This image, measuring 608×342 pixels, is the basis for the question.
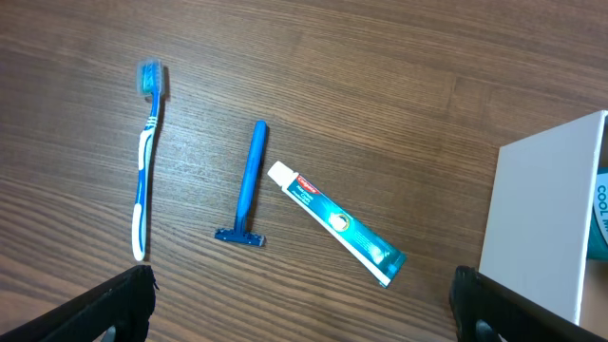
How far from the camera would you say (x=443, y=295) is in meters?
0.273

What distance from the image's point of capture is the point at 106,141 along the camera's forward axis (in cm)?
29.0

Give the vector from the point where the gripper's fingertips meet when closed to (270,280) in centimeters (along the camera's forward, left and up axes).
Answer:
(17.7, 2.9, -6.2)

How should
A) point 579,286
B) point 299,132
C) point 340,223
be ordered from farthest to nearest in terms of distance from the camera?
point 299,132, point 340,223, point 579,286

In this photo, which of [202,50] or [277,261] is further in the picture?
[202,50]

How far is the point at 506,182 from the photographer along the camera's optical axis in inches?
10.68

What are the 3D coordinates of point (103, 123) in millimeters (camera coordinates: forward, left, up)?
(293, 193, 47)

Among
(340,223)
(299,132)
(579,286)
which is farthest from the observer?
(299,132)

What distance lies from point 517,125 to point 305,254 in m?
0.243

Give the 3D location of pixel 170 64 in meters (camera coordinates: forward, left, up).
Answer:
(0.305, 0.133, 0.107)

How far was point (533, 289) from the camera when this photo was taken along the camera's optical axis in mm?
208

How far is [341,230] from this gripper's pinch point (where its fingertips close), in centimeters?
17.4

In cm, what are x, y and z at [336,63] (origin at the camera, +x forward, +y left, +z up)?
(31.0, -3.3, 10.9)

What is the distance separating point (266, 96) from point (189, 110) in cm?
7.5

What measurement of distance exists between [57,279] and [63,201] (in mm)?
68

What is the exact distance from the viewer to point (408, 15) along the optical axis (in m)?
0.322

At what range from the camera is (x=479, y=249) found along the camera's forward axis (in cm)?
28.1

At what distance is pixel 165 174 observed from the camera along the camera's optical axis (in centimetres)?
28.5

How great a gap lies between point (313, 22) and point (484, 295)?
0.306 meters

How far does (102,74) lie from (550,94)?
451 millimetres

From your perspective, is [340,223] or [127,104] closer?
[340,223]

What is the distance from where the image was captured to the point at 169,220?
0.278 meters

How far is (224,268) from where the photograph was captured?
27.3cm

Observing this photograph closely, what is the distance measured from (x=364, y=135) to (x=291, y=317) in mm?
179

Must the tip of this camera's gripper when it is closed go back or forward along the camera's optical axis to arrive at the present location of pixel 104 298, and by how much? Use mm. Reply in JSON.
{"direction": "back", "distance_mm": 23}

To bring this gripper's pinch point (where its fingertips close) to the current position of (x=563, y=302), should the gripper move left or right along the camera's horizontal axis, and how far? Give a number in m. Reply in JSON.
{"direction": "right", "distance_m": 0.156}
